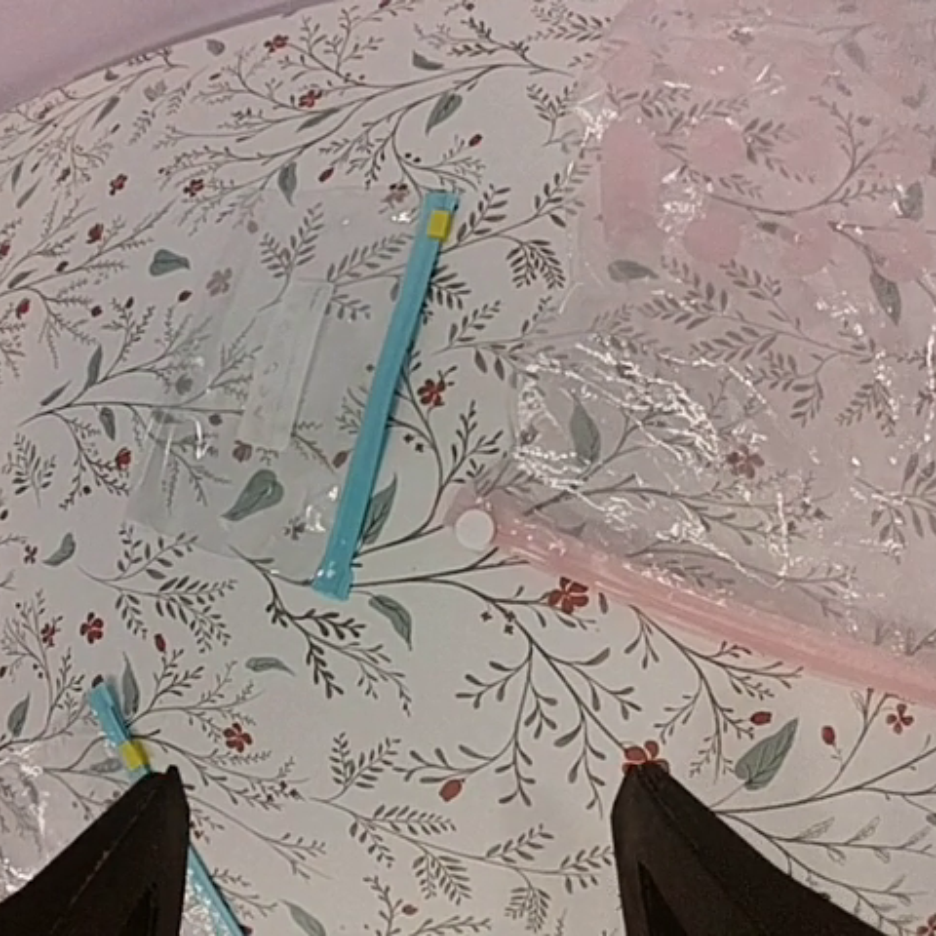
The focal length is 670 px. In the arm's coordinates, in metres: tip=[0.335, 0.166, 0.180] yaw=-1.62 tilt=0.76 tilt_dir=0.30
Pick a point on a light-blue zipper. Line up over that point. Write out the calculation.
Light-blue zipper: pixel (334, 580)
Going straight down, the gripper lands at: (532, 701)
Offset right in the image ≈ -0.083 m
Offset up in the image ≈ 0.054 m
Image right, in the arm's axes = (cos(yaw), sin(yaw)) = (cos(-1.62), sin(-1.62)) = (-0.049, -0.999)
Image up, in the arm's axes = (-sin(yaw), cos(yaw)) = (0.999, -0.049)
Move = offset right * image right + offset up * image up = -0.083 * (-0.049, -0.999) + 0.054 * (0.999, -0.049) = (0.058, 0.080) m
Target = tip + move = (0.335, 0.166) + (0.058, 0.080) = (0.393, 0.246) m
Length of the move = sqrt(0.058^2 + 0.080^2) = 0.099 m
Already lined up (within 0.02 m)? 0.099 >= 0.02, so no
